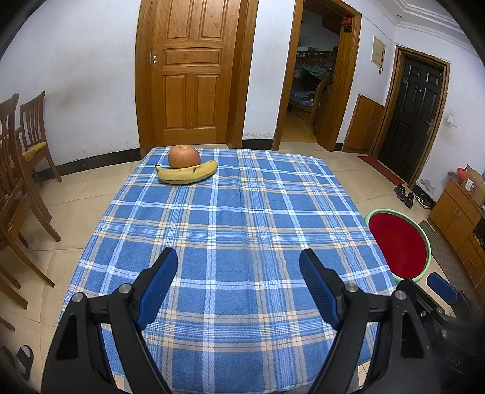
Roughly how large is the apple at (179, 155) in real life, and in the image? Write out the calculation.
Actual size ≈ 7.2 cm
Endpoints: (167, 157), (199, 154)
Apparent size = √((199 - 167)² + (157 - 154)²) = 32 px
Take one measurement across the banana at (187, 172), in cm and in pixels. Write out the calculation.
Actual size ≈ 13.0 cm
Endpoints: (157, 175), (215, 170)
Apparent size = √((215 - 157)² + (175 - 170)²) = 58 px
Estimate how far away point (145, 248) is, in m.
0.255
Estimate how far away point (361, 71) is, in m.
1.552
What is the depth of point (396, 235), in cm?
43.2
